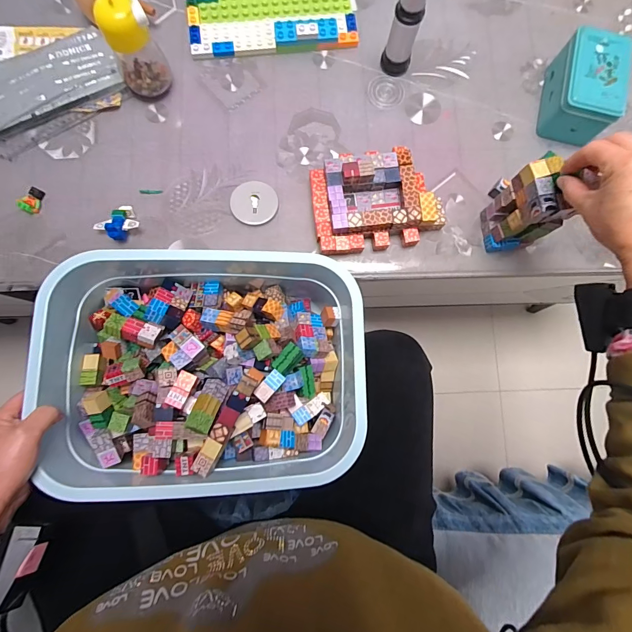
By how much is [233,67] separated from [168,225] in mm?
263

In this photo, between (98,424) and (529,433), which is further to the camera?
(529,433)

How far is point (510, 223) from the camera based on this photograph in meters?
0.456

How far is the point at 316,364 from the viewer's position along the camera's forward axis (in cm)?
49.5

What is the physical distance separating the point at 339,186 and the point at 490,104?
289 millimetres

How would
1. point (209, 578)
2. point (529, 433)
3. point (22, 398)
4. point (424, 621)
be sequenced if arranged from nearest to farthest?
point (424, 621)
point (209, 578)
point (22, 398)
point (529, 433)

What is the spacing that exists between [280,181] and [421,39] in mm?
324

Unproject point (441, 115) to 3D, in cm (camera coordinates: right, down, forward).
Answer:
(19.1, -30.5, 54.4)

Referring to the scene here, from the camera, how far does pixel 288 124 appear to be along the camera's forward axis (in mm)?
529

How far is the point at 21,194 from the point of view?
48.5 cm

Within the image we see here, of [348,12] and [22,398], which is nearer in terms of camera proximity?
[22,398]

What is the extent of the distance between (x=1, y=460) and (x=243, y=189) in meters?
0.413

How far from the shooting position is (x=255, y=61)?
53.9 cm

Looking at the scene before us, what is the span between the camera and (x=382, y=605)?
240mm

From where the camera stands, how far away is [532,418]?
2.903 ft

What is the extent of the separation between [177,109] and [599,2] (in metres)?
0.695

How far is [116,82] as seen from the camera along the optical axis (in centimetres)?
50.9

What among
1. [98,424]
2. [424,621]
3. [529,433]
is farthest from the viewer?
[529,433]

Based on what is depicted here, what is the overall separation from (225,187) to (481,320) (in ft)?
2.416

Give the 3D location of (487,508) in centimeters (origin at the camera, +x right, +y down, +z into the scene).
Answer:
(29.4, 33.1, 61.4)

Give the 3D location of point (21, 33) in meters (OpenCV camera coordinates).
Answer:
(-0.429, -0.412, 0.521)

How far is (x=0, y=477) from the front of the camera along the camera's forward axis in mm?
351

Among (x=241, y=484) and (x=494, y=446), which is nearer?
(x=241, y=484)
